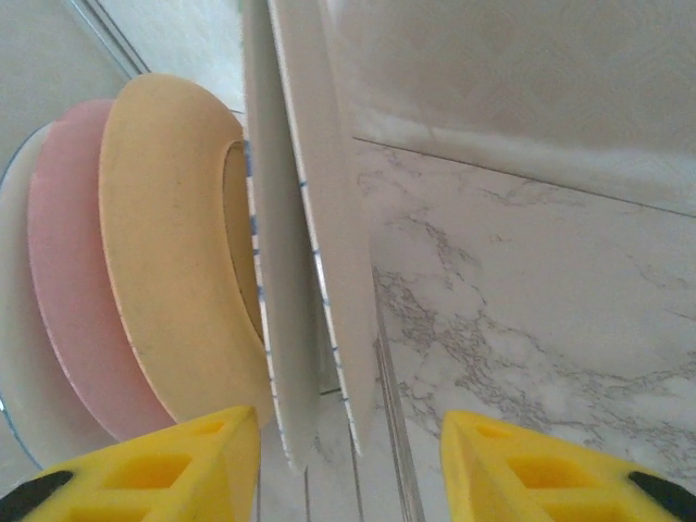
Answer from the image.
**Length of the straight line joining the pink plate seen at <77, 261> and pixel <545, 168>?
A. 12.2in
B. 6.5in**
A. 12.2in

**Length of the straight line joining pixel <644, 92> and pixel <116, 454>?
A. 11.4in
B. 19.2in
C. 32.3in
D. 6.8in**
A. 11.4in

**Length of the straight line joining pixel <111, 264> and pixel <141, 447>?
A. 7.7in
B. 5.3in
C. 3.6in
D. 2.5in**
C. 3.6in

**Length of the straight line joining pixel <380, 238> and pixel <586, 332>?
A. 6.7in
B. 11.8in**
A. 6.7in

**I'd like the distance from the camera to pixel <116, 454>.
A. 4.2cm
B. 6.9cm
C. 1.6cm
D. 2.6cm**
B. 6.9cm

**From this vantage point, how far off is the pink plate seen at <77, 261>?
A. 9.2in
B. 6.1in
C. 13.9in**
B. 6.1in

